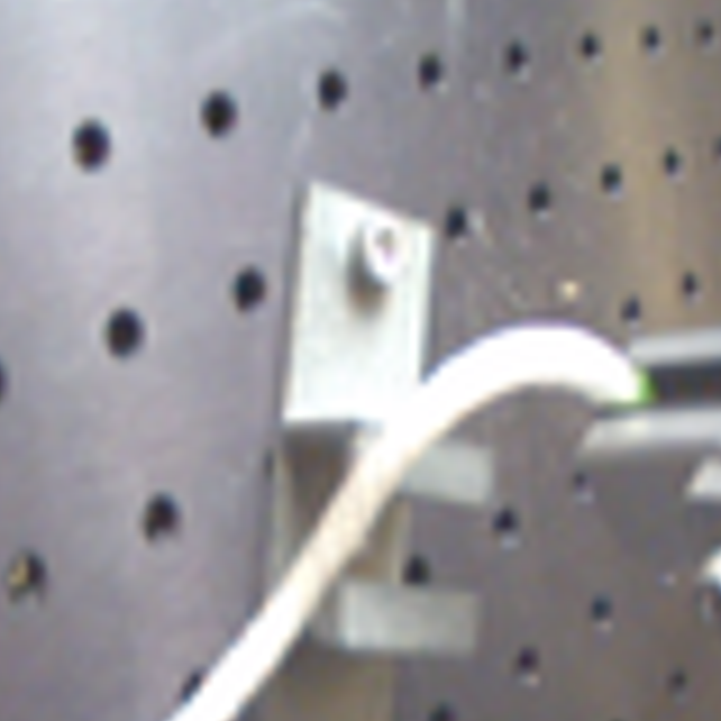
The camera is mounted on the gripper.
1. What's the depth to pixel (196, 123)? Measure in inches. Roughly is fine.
7 inches.
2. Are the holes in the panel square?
No, they are round.
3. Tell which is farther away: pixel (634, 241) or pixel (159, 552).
Pixel (634, 241).
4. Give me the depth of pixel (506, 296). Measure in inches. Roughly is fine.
8 inches.
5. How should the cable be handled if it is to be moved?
Grip it gently along its length and avoid bending it sharply or pulling hard on its end.
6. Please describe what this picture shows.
The picture shows a blurry, close view of a perforated panel with a pale bracket fastened to it and a white cable curving across the front.
